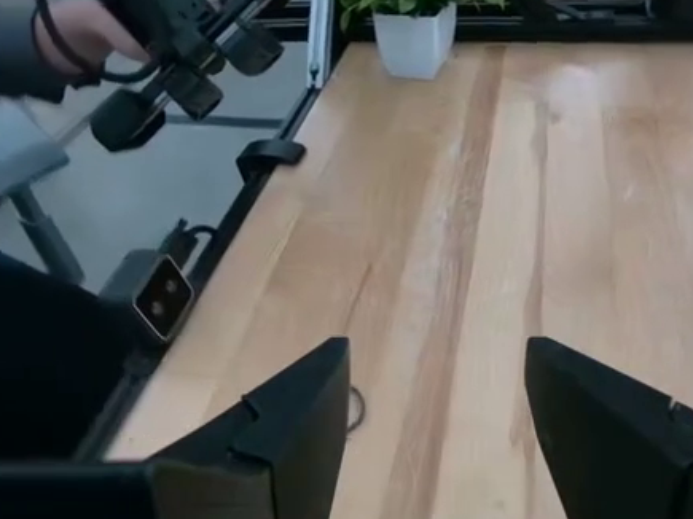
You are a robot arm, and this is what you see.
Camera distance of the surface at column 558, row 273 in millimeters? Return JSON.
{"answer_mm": 330}
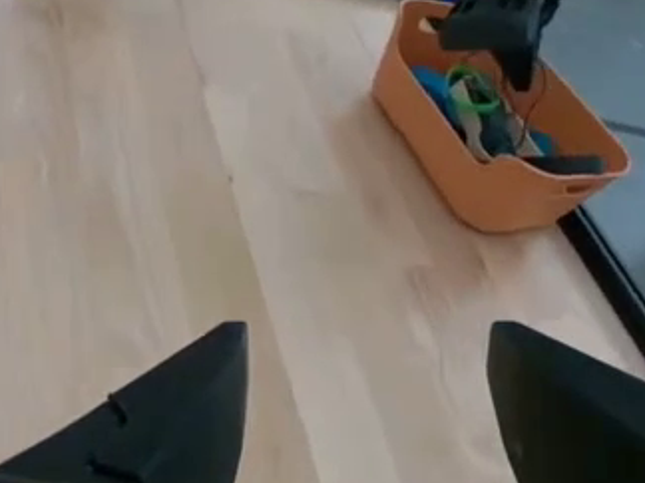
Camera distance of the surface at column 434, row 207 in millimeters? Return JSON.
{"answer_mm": 495}
